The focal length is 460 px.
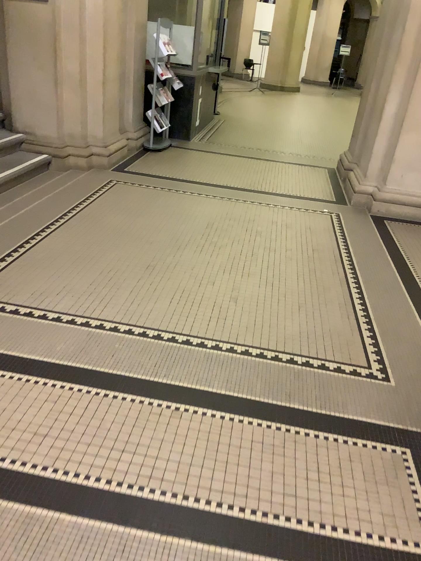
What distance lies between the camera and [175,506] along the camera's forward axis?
160 cm

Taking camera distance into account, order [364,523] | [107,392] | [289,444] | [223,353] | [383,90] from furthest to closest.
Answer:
[383,90]
[223,353]
[107,392]
[289,444]
[364,523]

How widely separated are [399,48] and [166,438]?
4291mm

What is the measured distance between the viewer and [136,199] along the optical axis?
14.7 feet

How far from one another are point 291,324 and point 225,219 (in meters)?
1.75

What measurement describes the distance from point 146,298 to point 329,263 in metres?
1.55

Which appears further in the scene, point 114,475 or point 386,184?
point 386,184

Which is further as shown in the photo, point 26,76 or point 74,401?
point 26,76

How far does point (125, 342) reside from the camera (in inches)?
95.4

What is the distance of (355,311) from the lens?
2975 mm

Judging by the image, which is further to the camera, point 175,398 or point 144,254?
point 144,254

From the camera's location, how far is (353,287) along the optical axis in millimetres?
3287

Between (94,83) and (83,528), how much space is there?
177 inches

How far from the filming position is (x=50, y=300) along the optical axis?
2.69 m

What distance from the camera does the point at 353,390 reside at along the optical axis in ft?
7.45

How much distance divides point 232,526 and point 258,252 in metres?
2.37

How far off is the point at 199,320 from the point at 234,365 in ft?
1.42

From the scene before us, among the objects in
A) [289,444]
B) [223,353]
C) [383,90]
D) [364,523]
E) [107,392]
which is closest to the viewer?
[364,523]

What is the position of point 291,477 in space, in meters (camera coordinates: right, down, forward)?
(0.31, 0.77, 1.76)

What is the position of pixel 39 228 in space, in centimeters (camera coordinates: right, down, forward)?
(-133, -36, 362)

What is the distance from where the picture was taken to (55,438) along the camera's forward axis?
180 cm

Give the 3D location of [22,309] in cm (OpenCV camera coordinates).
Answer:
(-104, 19, 258)

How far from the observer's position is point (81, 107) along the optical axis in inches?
195
